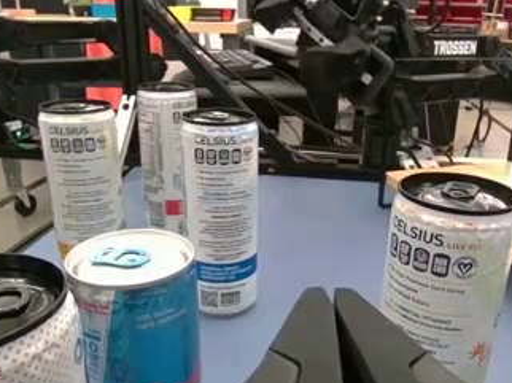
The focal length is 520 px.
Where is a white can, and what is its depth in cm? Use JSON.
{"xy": [220, 131], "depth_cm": 35.8}
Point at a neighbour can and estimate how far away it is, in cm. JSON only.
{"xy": [131, 270], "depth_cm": 20.1}
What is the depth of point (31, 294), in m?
0.149
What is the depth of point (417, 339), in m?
0.253
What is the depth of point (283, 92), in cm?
131.9
